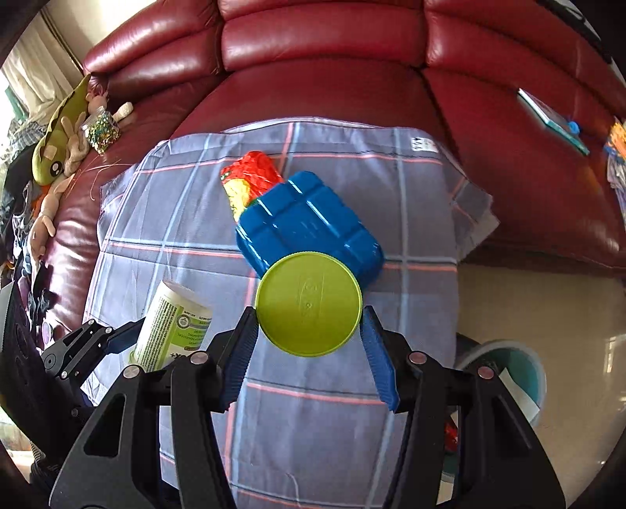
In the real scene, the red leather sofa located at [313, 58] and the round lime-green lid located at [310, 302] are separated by 798mm, point to point.
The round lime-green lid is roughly 55mm across.
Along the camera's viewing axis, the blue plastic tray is 221mm out.
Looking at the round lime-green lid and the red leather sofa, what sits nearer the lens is the round lime-green lid.
